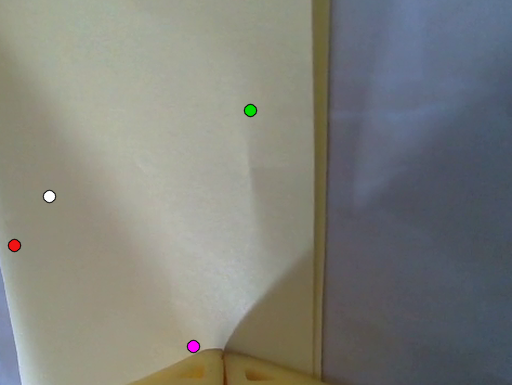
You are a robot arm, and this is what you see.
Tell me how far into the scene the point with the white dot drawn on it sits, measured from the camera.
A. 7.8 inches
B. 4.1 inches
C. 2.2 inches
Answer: B
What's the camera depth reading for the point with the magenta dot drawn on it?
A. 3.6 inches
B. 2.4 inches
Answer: A
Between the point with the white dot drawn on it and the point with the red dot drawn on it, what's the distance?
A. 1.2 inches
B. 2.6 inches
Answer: A
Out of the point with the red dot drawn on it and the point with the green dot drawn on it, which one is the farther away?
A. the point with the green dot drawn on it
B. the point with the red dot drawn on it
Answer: B
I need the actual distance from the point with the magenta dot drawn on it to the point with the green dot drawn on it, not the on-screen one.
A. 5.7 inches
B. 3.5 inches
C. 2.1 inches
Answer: C
